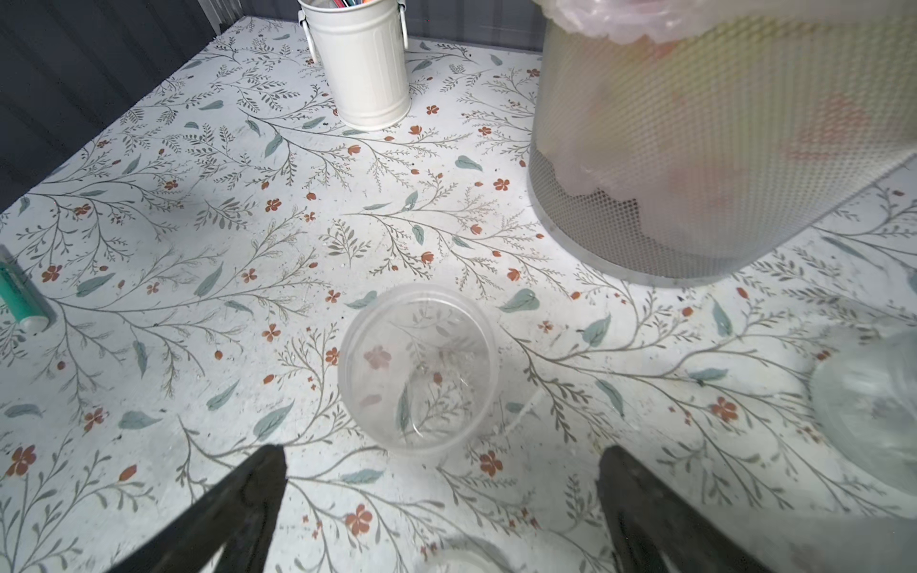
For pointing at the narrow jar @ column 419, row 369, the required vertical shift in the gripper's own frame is down.
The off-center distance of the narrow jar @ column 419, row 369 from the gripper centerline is 0.8 inches to the left.
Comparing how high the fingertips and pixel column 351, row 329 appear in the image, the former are lower.
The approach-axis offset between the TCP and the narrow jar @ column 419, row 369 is 5.0 inches.
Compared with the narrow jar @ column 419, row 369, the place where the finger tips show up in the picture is lower.
